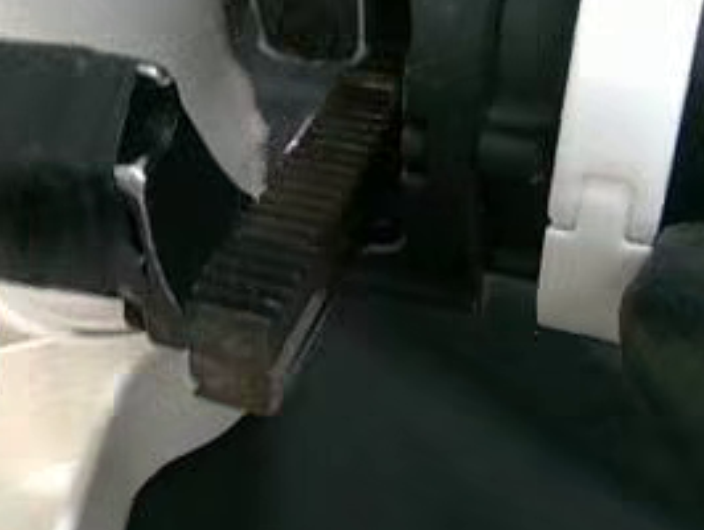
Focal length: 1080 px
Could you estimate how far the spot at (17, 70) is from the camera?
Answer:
3.4 inches
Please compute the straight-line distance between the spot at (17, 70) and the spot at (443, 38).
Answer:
1.5 inches
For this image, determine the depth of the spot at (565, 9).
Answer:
3.9 inches
